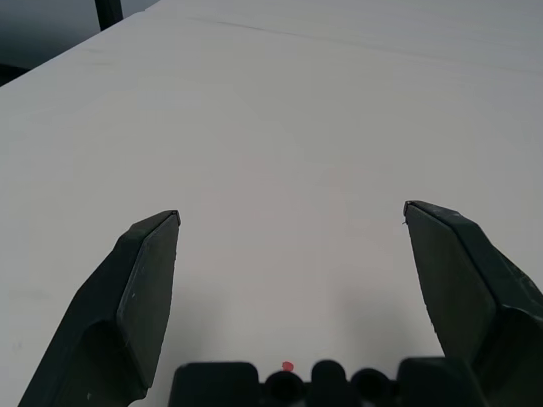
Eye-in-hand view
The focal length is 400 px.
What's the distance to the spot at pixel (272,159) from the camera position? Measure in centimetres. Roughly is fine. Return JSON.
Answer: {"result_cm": 25}
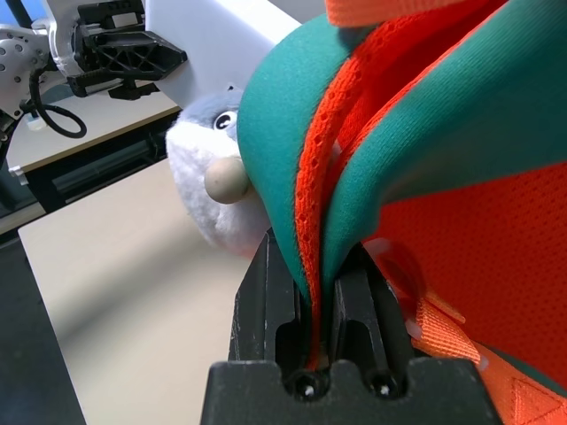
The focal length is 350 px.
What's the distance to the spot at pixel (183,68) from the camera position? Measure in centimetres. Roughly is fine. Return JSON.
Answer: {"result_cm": 23}
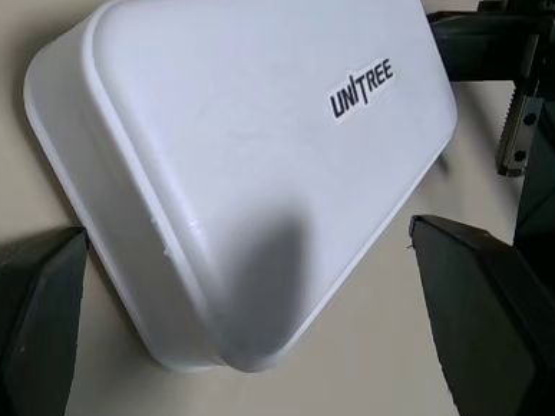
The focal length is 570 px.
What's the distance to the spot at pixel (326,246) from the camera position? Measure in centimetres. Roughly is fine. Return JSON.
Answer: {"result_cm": 15}
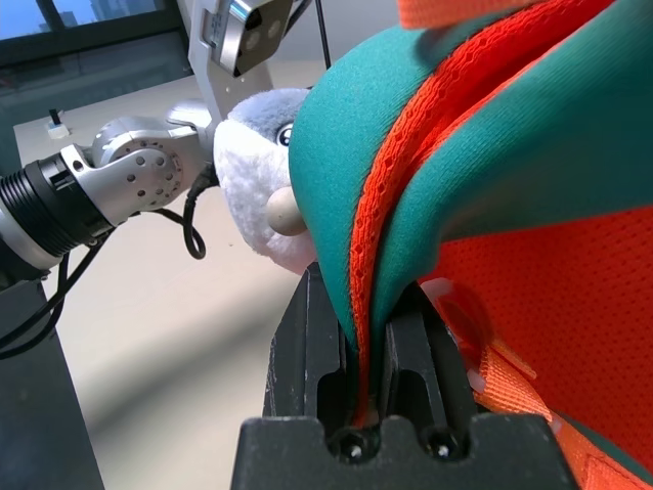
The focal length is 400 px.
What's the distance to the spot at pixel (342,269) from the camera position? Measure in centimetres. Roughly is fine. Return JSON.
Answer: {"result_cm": 9}
